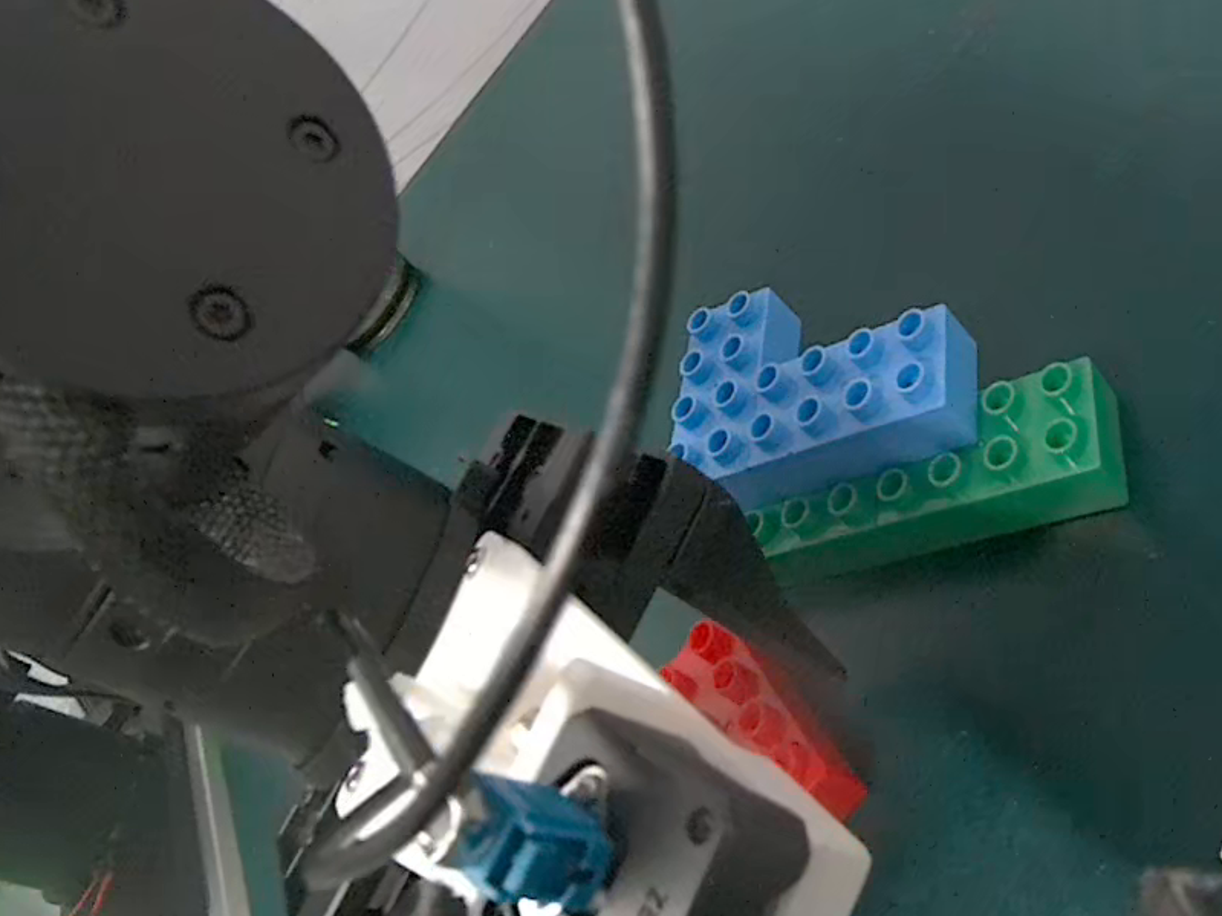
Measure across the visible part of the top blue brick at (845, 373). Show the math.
Actual size ≈ 9.3 cm
Endpoints: (673, 423), (970, 337)
Size in the image = sqrt((970 - 673)^2 + (423 - 337)^2) = 309 px
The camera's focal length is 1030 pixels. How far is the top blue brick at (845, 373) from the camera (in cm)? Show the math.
Distance = focal length * actual size / size in the image = 1030 * 9.3 / 309 = 31.0 cm
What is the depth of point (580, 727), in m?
0.148
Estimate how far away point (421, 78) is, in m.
0.728
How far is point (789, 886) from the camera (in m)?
0.141
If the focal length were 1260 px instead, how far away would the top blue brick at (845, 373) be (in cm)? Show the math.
Distance = focal length * actual size / size in the image = 1260 * 9.3 / 309 = 37.9 cm
